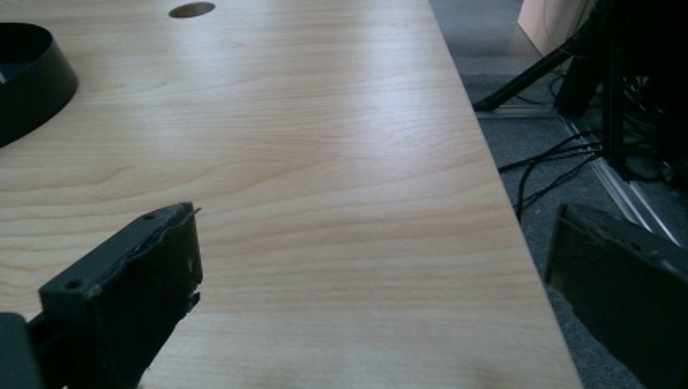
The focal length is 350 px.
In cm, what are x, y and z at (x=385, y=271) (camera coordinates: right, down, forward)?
(1.7, 3.1, 14.1)

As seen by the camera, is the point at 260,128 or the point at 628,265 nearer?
the point at 628,265

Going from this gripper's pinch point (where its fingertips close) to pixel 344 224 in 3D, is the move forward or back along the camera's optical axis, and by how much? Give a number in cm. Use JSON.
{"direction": "forward", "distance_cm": 4.6}

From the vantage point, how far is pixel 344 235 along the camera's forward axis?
154 mm

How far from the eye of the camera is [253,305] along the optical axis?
0.439 feet

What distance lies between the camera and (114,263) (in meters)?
0.061

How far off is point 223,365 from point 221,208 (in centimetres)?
7.5

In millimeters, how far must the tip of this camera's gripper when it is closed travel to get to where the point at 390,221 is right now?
48

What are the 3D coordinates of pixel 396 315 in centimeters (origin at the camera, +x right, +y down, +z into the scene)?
(1.9, 4.4, 12.8)

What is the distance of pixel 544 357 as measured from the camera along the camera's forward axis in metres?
0.115

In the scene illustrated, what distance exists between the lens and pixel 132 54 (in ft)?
1.006

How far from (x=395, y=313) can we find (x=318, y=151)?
0.101 meters

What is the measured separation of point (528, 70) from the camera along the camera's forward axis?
49.01 inches

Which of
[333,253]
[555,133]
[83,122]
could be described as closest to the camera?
[333,253]

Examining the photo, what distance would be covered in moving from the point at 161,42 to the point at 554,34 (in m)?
1.759

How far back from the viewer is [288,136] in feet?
0.680

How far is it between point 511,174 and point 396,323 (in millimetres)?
1139

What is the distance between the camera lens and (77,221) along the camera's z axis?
170 mm

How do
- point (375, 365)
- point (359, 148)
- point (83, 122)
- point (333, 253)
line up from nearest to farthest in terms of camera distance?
point (375, 365)
point (333, 253)
point (359, 148)
point (83, 122)

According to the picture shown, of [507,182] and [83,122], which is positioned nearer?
[83,122]

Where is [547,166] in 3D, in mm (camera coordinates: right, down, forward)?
(666, -91, 1144)

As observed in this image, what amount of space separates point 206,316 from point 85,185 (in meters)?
0.115

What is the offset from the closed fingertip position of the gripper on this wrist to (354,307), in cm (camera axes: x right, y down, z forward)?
(-0.5, 3.6, 1.9)

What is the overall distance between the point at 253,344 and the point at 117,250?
7.3 cm

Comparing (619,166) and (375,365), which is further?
(619,166)

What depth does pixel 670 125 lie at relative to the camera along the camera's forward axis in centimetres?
101.7

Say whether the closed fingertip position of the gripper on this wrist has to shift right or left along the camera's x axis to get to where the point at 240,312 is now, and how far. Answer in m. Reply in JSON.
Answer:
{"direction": "left", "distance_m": 0.047}
